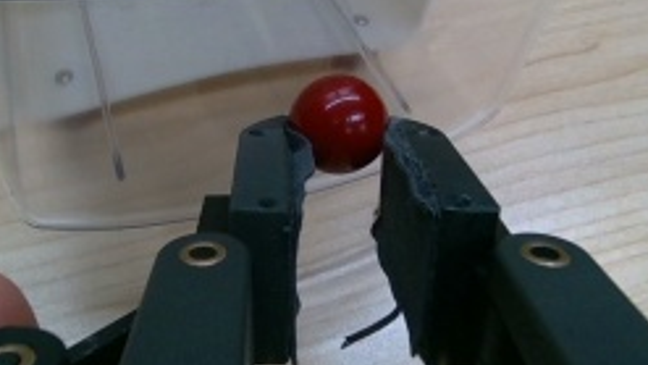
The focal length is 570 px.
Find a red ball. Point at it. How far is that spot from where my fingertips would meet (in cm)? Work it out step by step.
Where the fingertips would meet: pixel (331, 168), depth ~ 11.2 cm
Red ball: pixel (339, 122), depth ~ 10.7 cm
Ahead = object depth - fingertip depth = 10.7 - 11.2 = -0.5 cm
Right of the fingertips ~ 0.1 cm
Down from the fingertips ~ -0.9 cm
Distance = sqrt(ahead**2 + right**2 + down**2) = sqrt((-0.5)**2 + 0.1**2 + (-0.9)**2) = 1.0 cm
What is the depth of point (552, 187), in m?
0.18
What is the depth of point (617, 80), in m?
0.21
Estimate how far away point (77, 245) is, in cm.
15.0
